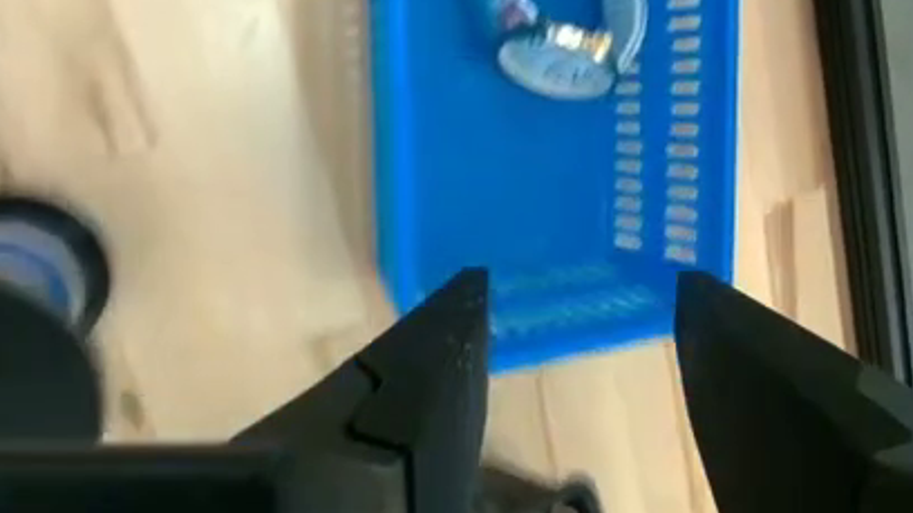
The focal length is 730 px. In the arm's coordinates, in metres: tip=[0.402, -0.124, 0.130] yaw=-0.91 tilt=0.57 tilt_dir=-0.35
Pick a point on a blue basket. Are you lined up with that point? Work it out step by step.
Blue basket: pixel (493, 196)
Where the gripper would land: (396, 230)
Offset right in the picture ≈ 0.052 m
Offset up in the picture ≈ 0.002 m
Picture right, in the arm's axes = (cos(yaw), sin(yaw)) = (cos(-0.91), sin(-0.91)) = (0.614, -0.790)
Picture up, in the arm's axes = (-sin(yaw), cos(yaw)) = (0.790, 0.614)
Move = offset right * picture right + offset up * picture up = 0.052 * (0.614, -0.790) + 0.002 * (0.790, 0.614) = (0.034, -0.040) m
Goal = tip + move = (0.402, -0.124) + (0.034, -0.040) = (0.436, -0.164) m
Length of the move = sqrt(0.034^2 + (-0.040)^2) = 0.052 m
Lined up (within 0.02 m)? 0.052 >= 0.02, so no
